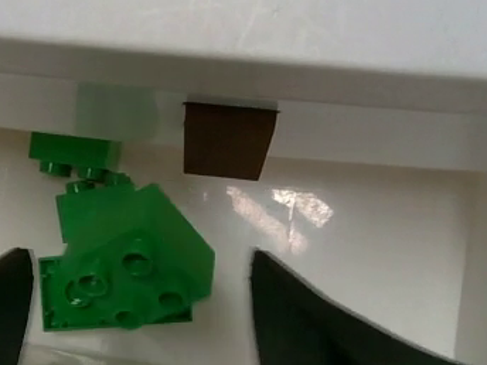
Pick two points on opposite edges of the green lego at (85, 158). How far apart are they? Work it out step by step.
Physical span ≈ 3.7 cm
Edges: (28, 151), (118, 162)
Span in the image = sqrt((118 - 28)^2 + (162 - 151)^2) = 91 px
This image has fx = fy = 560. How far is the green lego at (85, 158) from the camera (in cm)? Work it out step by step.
Distance from the camera = focal length * physical span / span in the image = 560 * 3.7 / 91 = 22.8 cm
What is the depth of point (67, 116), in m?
0.153
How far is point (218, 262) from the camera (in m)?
0.245
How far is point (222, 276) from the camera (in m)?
0.245
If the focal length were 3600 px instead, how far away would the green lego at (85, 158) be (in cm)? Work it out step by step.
Distance from the camera = focal length * physical span / span in the image = 3600 * 3.7 / 91 = 146.4 cm
